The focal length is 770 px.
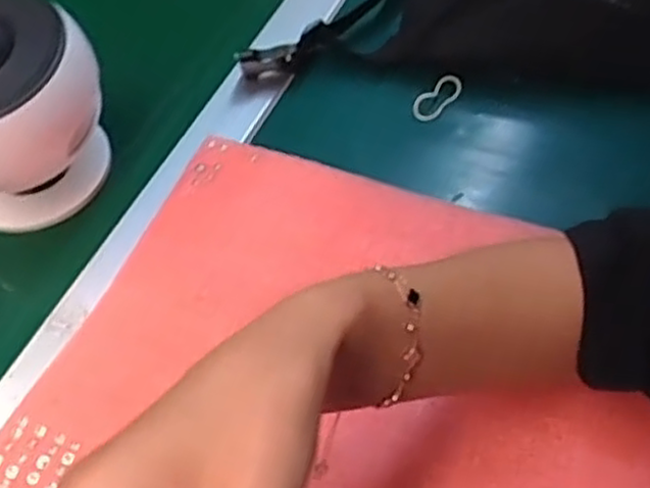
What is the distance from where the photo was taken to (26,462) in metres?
0.39

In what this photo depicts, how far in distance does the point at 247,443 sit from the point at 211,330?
206mm

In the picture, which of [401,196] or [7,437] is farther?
[401,196]

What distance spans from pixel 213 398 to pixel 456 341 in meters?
0.12

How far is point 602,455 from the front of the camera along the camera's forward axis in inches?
14.30

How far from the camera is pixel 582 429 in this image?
0.37m

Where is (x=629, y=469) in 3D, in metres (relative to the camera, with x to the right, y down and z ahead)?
(0.144, 0.107, 0.357)

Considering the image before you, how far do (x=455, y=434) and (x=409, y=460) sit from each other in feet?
0.09

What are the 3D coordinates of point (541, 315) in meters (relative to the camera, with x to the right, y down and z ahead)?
(0.088, 0.029, 0.306)

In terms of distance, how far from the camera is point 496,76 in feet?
1.58

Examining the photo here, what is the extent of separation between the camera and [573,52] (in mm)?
467

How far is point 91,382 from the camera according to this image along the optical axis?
405mm

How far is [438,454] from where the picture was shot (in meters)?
0.37

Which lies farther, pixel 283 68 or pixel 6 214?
pixel 283 68

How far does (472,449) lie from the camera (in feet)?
1.23

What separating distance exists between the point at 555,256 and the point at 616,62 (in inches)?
8.14

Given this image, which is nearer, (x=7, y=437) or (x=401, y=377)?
(x=401, y=377)

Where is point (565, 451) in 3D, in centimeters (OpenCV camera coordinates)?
(11.7, 10.1, 36.8)

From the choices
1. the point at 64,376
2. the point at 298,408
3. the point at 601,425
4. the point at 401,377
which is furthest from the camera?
the point at 64,376

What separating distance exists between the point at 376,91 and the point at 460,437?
0.789ft

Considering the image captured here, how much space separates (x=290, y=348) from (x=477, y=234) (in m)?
0.23

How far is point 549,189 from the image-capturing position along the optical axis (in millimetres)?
471

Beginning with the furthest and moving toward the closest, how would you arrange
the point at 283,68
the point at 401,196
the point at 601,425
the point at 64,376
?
1. the point at 283,68
2. the point at 401,196
3. the point at 64,376
4. the point at 601,425
